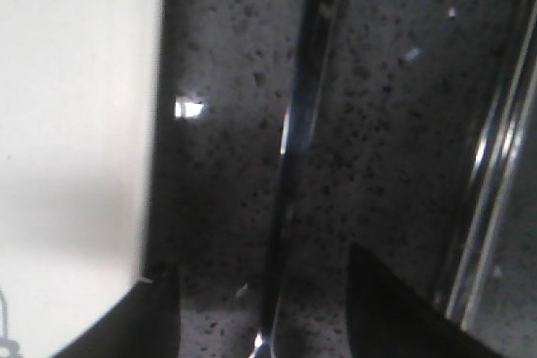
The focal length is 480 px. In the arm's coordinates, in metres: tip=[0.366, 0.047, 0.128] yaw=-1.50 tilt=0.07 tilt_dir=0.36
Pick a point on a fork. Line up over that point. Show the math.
Fork: at (289, 187)
Spot straight below the gripper: (269, 265)
Gap right in the picture: about 0.006 m
Gap up in the picture: about 0.023 m
Picture right, in the arm's axes = (cos(yaw), sin(yaw)) = (cos(-1.50), sin(-1.50)) = (0.071, -0.997)
Picture up, in the arm's axes = (-sin(yaw), cos(yaw)) = (0.997, 0.071)
Move = gap right * picture right + gap up * picture up = 0.006 * (0.071, -0.997) + 0.023 * (0.997, 0.071) = (0.023, -0.004) m
Target = tip + move = (0.366, 0.047) + (0.023, -0.004) = (0.389, 0.043) m
Length of the move = sqrt(0.023^2 + (-0.004)^2) = 0.023 m
Lined up before moving (within 0.02 m)? 0.023 >= 0.02, so no
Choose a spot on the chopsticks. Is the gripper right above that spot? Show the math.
Chopsticks: at (498, 158)
Spot straight below the gripper: (269, 265)
Gap right in the picture: about 0.057 m
Gap up in the picture: about 0.029 m
Picture right, in the arm's axes = (cos(yaw), sin(yaw)) = (cos(-1.50), sin(-1.50)) = (0.071, -0.997)
Picture up, in the arm's axes = (-sin(yaw), cos(yaw)) = (0.997, 0.071)
Move = gap right * picture right + gap up * picture up = 0.057 * (0.071, -0.997) + 0.029 * (0.997, 0.071) = (0.033, -0.055) m
Target = tip + move = (0.366, 0.047) + (0.033, -0.055) = (0.399, -0.008) m
Length of the move = sqrt(0.033^2 + (-0.055)^2) = 0.064 m
Lined up (within 0.02 m)? 0.064 >= 0.02, so no
